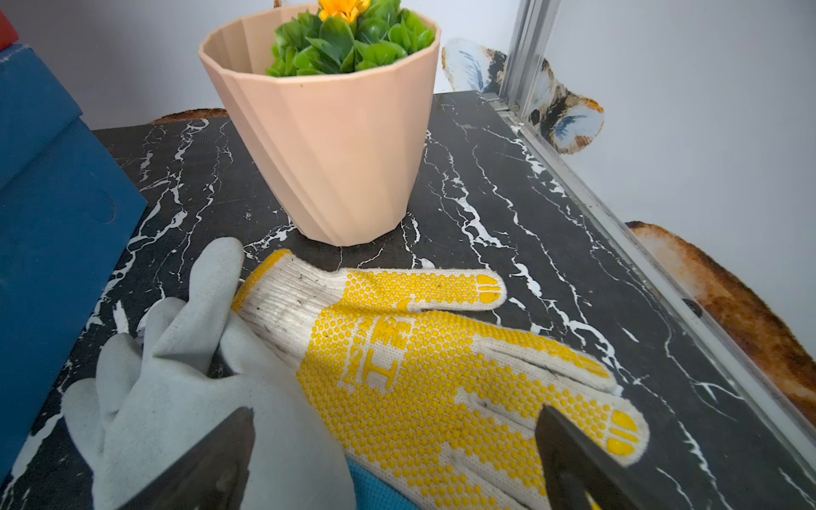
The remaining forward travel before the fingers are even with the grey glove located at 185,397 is 1 in.
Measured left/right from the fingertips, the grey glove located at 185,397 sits 4 in to the left.
